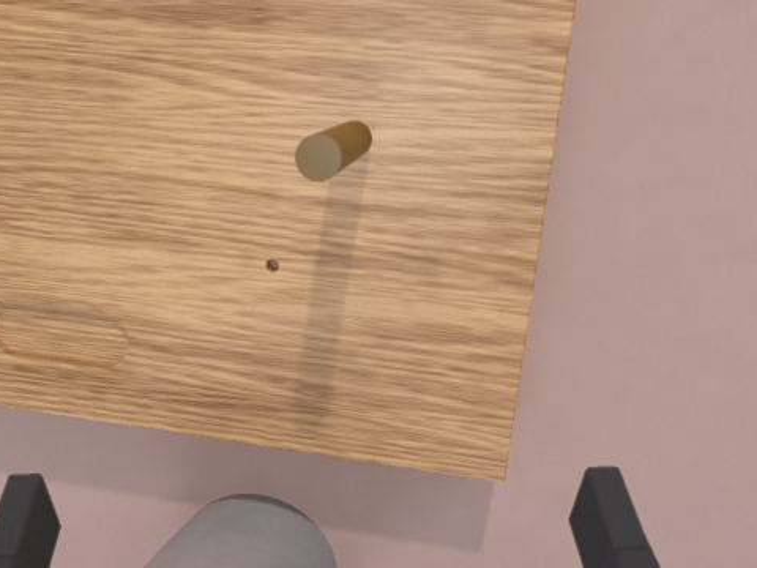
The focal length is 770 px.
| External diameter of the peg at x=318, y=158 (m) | 0.010 |
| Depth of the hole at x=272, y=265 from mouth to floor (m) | 0.006 |
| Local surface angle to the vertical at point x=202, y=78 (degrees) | 90 |
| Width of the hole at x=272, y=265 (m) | 0.004 |
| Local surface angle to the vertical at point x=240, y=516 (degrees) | 8 |
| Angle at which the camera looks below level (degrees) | 74 |
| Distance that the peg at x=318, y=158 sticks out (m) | 0.055 |
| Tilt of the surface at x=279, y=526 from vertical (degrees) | 8 |
